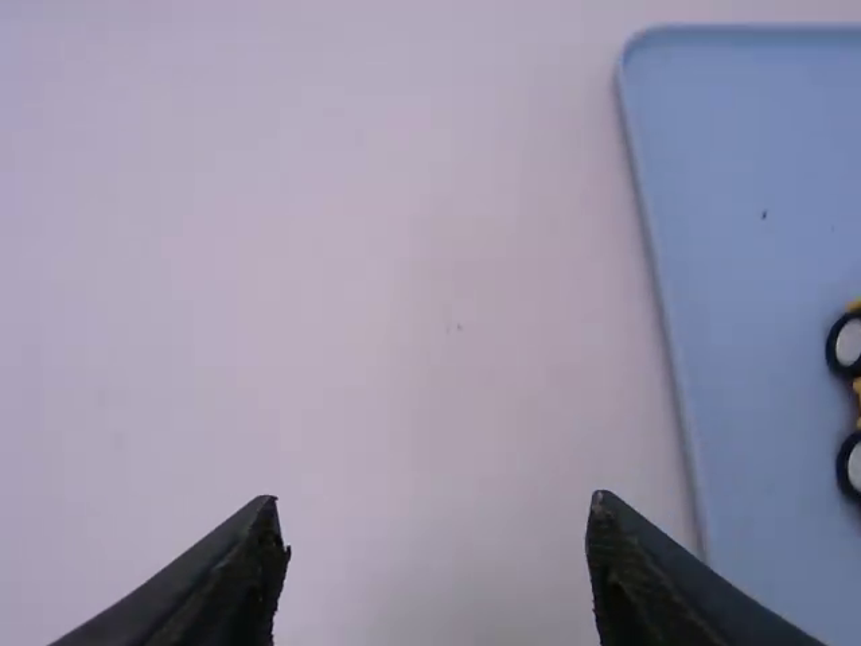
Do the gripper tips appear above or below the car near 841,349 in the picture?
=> below
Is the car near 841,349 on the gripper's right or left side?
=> right
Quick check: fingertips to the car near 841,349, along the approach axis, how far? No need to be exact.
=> 11 cm
